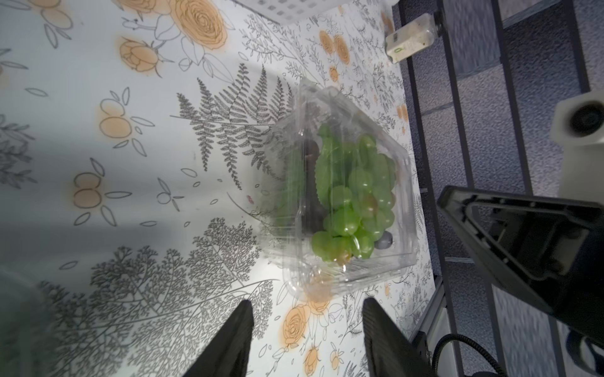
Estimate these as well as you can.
Camera distance of point (334, 352)? -> Measured from the camera, point (334, 352) is 0.216 meters away.
Point (393, 300) farther than point (226, 283) by? -> From the camera, point (393, 300) is more distant than point (226, 283) by 0.185 meters.
Note to self: check how much farther point (342, 48) is from the camera than point (188, 264). -> The range offset of point (342, 48) beyond point (188, 264) is 0.181 meters.
Checking: how far is point (435, 144) from my camera right now? -> Point (435, 144) appears at a camera distance of 0.540 meters.
Next, the distance between point (188, 264) and point (459, 296). -> Point (188, 264) and point (459, 296) are 0.645 meters apart.
